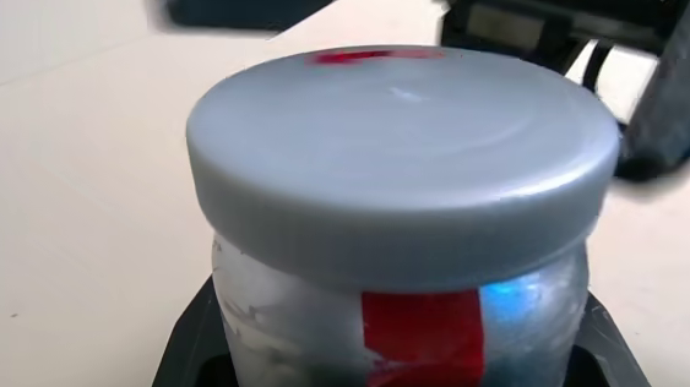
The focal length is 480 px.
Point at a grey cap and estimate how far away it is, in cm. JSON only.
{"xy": [412, 169], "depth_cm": 5.9}
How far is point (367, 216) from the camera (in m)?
0.055
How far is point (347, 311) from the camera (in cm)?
6.4
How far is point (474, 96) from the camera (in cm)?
7.7
